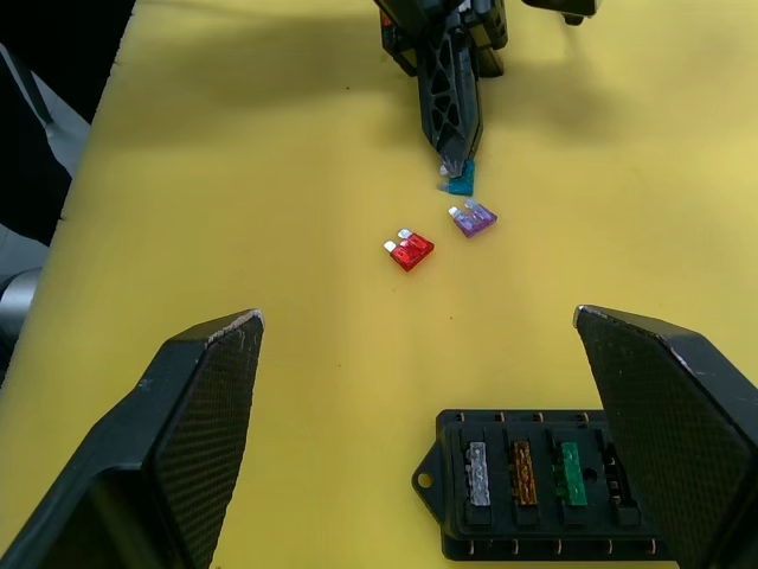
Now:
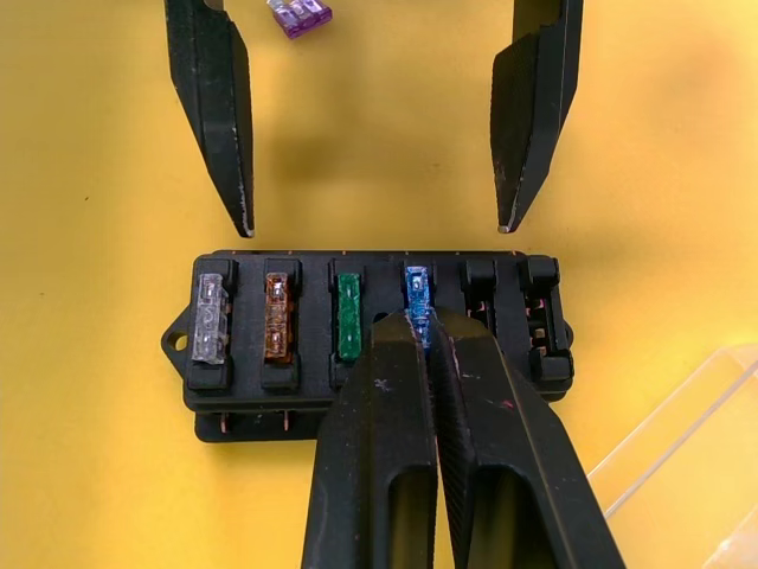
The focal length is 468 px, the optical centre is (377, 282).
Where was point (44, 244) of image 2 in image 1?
[312, 401]
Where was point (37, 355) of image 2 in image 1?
[316, 486]
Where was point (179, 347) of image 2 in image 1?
[423, 484]
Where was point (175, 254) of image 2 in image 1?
[405, 409]
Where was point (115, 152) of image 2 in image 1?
[354, 329]
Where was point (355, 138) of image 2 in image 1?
[523, 314]
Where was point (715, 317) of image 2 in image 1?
out of view
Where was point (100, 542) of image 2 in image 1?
out of view
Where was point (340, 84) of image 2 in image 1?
[506, 272]
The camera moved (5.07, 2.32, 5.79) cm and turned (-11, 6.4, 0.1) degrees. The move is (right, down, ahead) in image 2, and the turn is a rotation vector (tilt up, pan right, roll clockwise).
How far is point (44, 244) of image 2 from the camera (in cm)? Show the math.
In image 1: (312, 401)
Lens distortion: small
Corrected for the turn = (312, 401) rotated by (11, -6.4, -0.1) degrees = (260, 310)
Parallax in x = 260 − 44 = 216 px
Pixels from centre = 260 − 377 = -117 px
Depth = (focal length × move right − pixels from centre × move ahead) / parallax = (468 × 5.07 − (-117) × 5.79) / 216 = (2372.76 − (-677.43)) / 216 = 3050.19 / 216 = 14.1 cm
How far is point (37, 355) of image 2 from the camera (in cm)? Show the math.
In image 1: (316, 486)
Lens distortion: small
Corrected for the turn = (316, 486) rotated by (11, -6.4, -0.1) degrees = (267, 389)
Parallax in x = 267 − 37 = 230 px
Pixels from centre = 267 − 377 = -110 px
Depth = (focal length × move right − pixels from centre × move ahead) / parallax = (468 × 5.07 − (-110) × 5.79) / 230 = (2372.76 − (-636.9)) / 230 = 3009.66 / 230 = 13.1 cm
